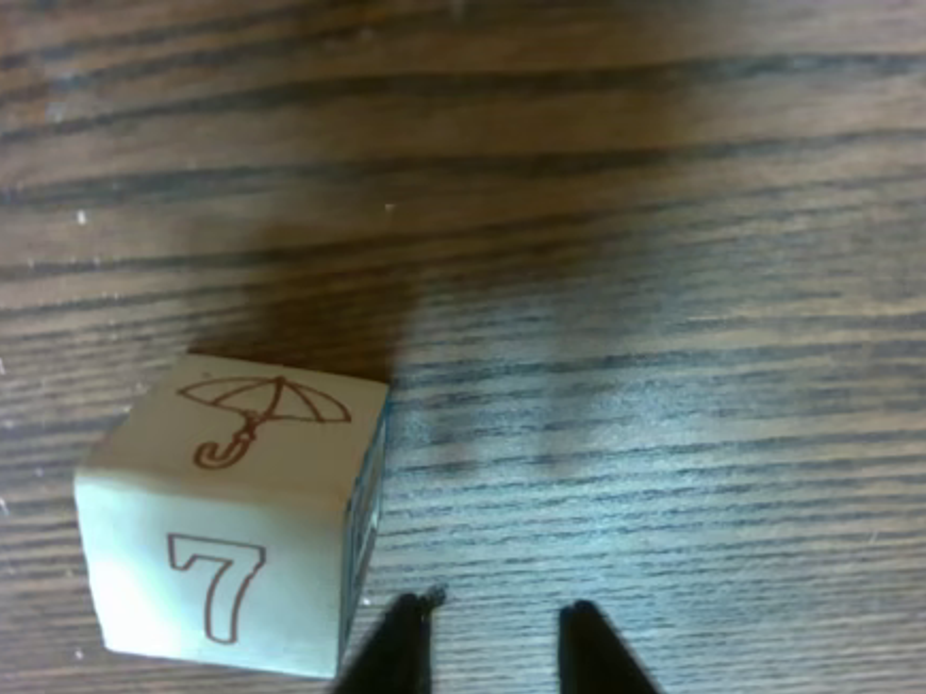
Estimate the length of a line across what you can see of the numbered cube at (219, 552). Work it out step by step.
Actual size: about 4.0 cm
Edge pixels: (206, 660), (243, 362)
Size in the image = sqrt((243 - 206)^2 + (660 - 362)^2) = 300 px
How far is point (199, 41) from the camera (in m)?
0.081
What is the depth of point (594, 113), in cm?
8.5
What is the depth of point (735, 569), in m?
0.121
